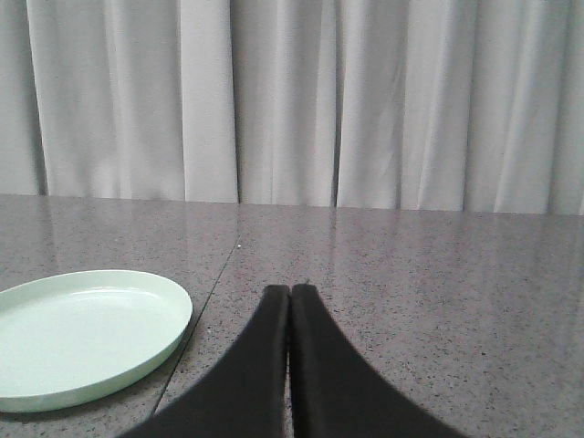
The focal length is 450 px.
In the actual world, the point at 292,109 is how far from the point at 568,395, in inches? ~22.7 inches
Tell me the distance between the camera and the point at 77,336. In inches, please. ~14.9 inches
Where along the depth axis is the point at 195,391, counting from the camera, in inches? ~2.7 inches
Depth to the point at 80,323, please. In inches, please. ~15.7 inches
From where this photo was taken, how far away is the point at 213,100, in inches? ~29.6 inches
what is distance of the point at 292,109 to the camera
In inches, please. ~30.4 inches
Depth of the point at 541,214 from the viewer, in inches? ~30.3 inches
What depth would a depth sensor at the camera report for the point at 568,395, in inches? ~12.4 inches
